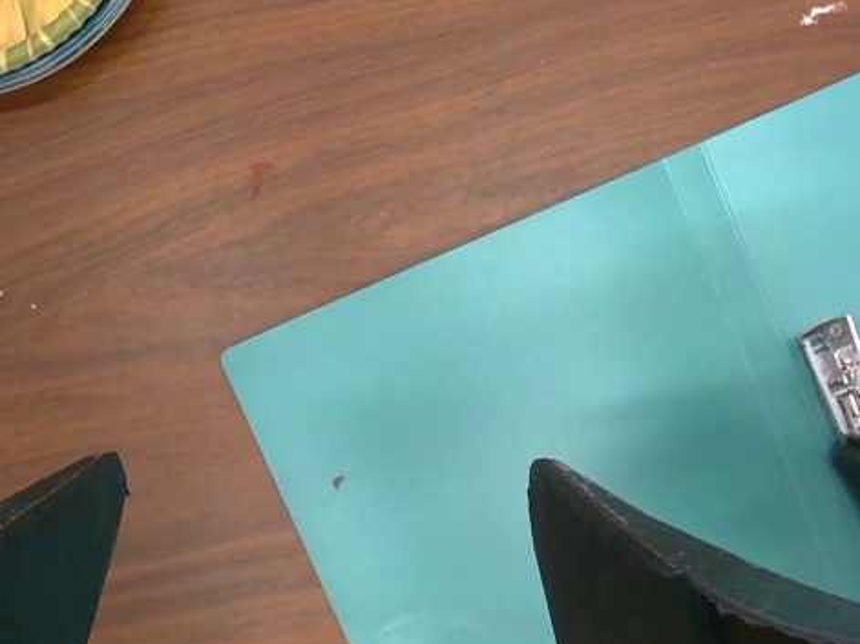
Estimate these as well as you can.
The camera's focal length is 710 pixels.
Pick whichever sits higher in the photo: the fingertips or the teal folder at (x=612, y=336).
The teal folder at (x=612, y=336).
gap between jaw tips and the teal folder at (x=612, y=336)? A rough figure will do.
0.24 meters.
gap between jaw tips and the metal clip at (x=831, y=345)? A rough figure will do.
0.31 meters.
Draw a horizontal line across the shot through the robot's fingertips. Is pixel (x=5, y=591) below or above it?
Below.
